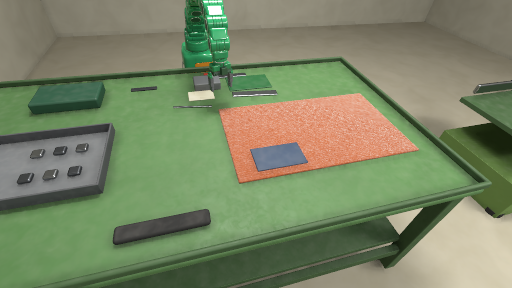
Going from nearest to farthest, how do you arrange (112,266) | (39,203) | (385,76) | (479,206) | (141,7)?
(112,266), (39,203), (479,206), (385,76), (141,7)

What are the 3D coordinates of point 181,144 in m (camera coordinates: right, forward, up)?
(-0.331, 1.123, -0.002)

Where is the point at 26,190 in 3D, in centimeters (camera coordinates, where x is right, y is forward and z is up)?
(-81.5, 89.9, -16.5)

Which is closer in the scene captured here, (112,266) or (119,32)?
(112,266)

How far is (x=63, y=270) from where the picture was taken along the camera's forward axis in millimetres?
719

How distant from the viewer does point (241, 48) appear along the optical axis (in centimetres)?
406.9

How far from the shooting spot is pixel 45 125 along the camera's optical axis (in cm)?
117.1

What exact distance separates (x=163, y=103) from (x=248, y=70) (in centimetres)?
61.3

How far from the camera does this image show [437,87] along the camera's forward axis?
135.00 inches

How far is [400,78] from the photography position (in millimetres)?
3571

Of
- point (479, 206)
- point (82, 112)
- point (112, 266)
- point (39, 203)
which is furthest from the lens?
point (479, 206)

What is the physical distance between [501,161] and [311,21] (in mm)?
4035

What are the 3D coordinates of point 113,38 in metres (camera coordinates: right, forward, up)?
(-2.316, 4.111, 1.715)

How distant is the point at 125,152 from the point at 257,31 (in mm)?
4224

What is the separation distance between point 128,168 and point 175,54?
10.512 feet

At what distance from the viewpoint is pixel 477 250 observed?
5.698ft

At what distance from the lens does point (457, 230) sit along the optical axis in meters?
1.843

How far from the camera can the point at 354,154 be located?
111.6 cm

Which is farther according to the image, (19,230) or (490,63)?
(490,63)

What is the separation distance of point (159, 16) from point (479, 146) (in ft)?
15.076

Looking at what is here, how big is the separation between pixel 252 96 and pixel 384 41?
427.6cm

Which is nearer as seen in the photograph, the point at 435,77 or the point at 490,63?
the point at 435,77

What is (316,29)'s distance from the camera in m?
4.921
